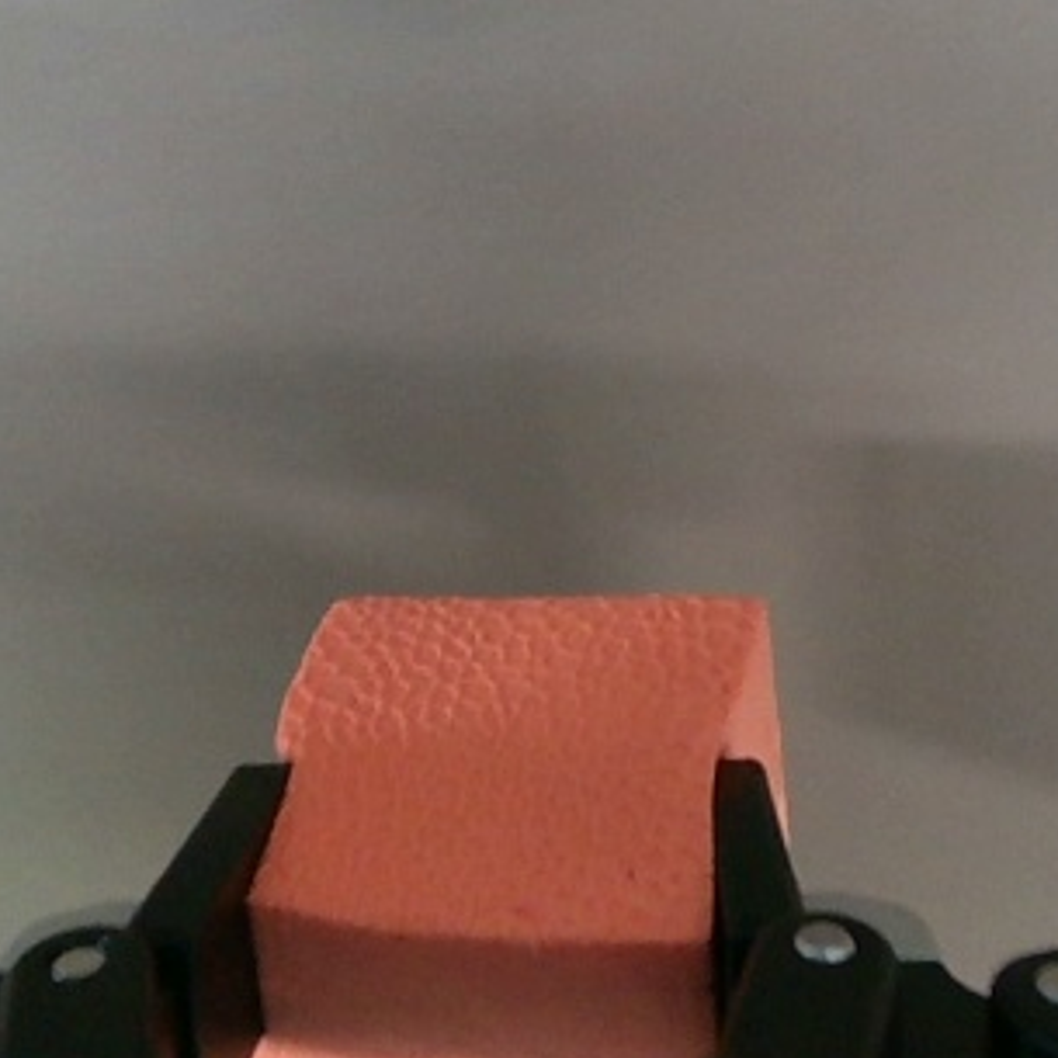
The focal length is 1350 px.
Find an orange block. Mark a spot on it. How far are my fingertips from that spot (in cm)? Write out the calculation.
Where the fingertips would meet: pixel (496, 823), depth ≈ 16.4 cm
Orange block: pixel (487, 875), depth ≈ 13.8 cm
Ahead = object depth - fingertip depth = 13.8 - 16.4 = -2.6 cm
Right of the fingertips ≈ 0.1 cm
Down from the fingertips ≈ -0.4 cm
Total distance = √(ahead² + right² + down²) = √((-2.6)² + 0.1² + (-0.4)²) = 2.6 cm
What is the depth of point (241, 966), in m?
0.134
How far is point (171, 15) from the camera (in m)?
0.280
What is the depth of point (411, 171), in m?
0.275
